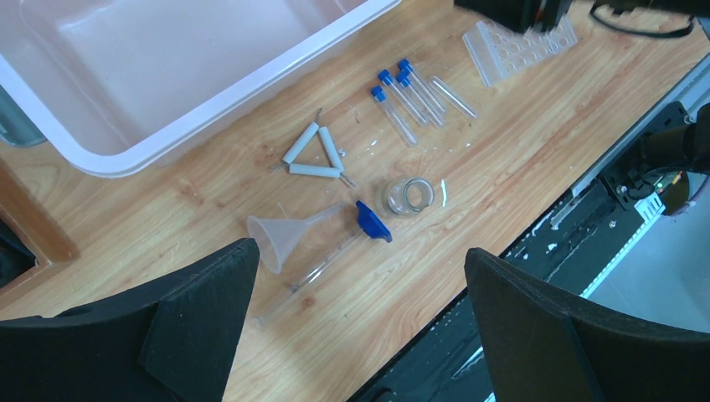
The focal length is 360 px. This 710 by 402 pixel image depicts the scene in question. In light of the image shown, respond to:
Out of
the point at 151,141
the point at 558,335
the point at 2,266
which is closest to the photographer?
the point at 558,335

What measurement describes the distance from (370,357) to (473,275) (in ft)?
1.042

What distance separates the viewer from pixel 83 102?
0.295 meters

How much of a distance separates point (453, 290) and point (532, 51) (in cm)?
33.6

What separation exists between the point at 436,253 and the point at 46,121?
14.91 inches

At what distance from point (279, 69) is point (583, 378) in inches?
9.91

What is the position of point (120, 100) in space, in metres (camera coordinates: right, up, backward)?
(-0.241, 0.104, -0.356)

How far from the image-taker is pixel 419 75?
0.448 metres

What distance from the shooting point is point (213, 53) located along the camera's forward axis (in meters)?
0.382

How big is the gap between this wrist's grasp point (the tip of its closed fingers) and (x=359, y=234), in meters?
0.269

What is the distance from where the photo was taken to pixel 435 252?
1.451 feet

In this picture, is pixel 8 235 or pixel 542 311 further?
pixel 8 235

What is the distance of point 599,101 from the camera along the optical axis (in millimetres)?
523

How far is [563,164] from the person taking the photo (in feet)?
1.642

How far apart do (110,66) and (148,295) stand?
1.214ft

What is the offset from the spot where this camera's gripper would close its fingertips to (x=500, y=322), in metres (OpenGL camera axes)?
(0.043, -0.018, 0.039)

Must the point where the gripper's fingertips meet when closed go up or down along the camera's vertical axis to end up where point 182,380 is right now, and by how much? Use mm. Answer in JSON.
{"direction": "down", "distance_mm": 26}

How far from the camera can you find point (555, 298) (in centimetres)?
8.9

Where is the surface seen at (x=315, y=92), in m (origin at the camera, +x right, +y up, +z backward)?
(-0.053, 0.128, -0.412)

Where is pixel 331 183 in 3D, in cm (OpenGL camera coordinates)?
(-3.3, 2.4, -41.3)

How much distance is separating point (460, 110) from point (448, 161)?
0.228 ft

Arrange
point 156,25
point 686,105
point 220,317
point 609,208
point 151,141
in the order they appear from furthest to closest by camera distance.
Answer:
point 686,105
point 609,208
point 156,25
point 151,141
point 220,317

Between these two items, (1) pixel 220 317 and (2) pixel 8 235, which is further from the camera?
(2) pixel 8 235

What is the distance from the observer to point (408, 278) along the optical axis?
431mm

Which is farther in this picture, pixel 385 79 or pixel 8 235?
pixel 385 79

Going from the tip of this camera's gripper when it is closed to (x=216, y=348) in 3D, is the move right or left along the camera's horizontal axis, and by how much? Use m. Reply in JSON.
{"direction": "left", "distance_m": 0.044}

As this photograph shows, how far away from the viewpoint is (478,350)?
44.7 centimetres
